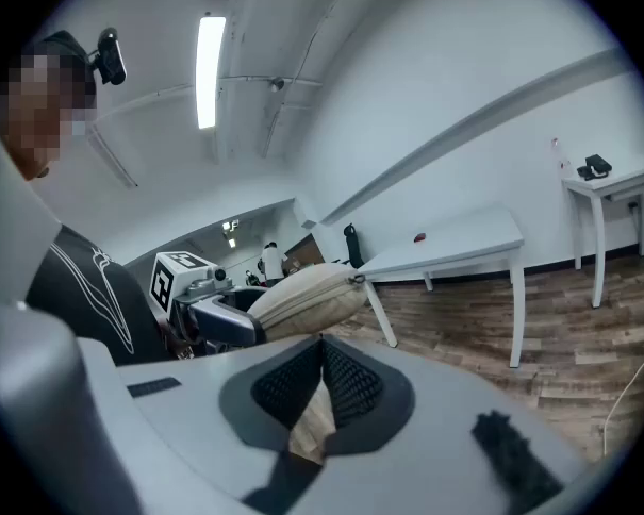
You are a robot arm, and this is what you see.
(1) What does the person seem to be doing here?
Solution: Handling a beige zippered pouch with grippers
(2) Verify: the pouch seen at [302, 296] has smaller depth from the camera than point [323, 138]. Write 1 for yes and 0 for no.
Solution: 1
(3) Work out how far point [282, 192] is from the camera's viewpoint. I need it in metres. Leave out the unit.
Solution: 2.35
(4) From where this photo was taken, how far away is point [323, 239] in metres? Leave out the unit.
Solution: 2.73
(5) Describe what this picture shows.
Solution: A wide-angle view past a gripper's dark jaws shows a beige zippered pouch by another gripper with a black-and-white marker cube, a person in dark clothes on the left, and white tables on a wood-look floor.
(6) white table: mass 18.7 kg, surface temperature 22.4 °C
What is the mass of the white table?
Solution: 18.7 kg
